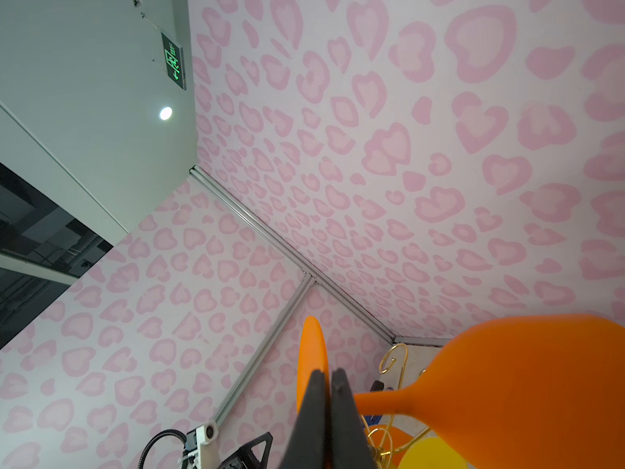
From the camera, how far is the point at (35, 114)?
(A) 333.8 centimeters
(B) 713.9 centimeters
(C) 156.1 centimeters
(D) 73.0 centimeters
C
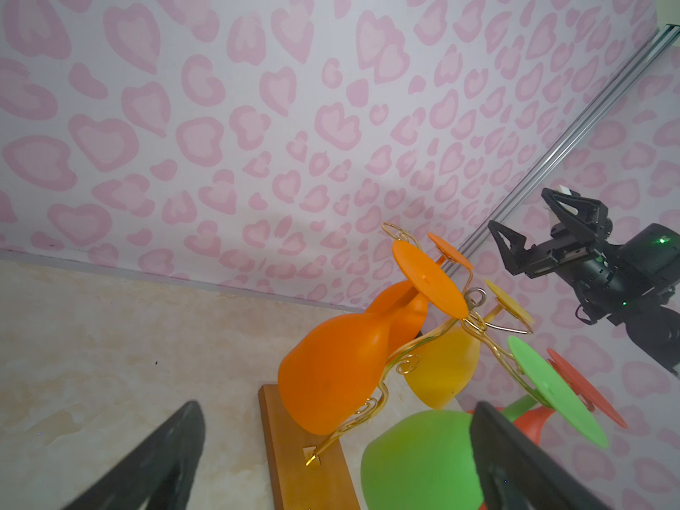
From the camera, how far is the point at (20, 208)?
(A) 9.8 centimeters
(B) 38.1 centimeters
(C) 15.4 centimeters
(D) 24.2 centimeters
B
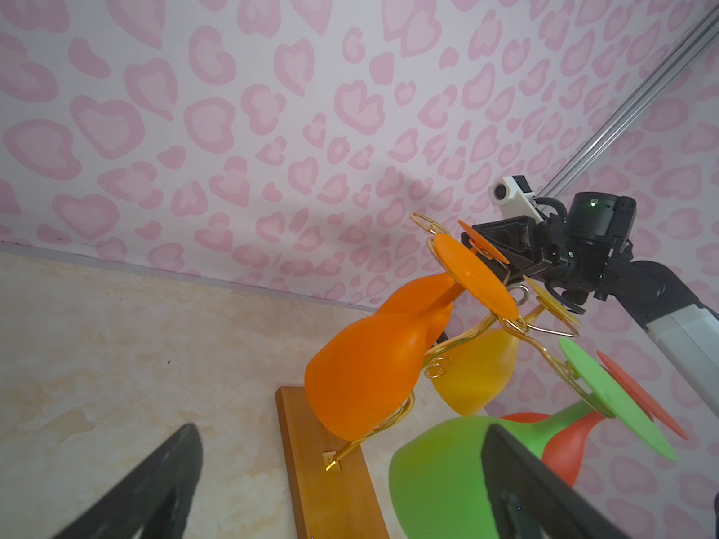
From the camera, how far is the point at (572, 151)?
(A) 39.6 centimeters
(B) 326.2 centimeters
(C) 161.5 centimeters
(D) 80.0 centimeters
D
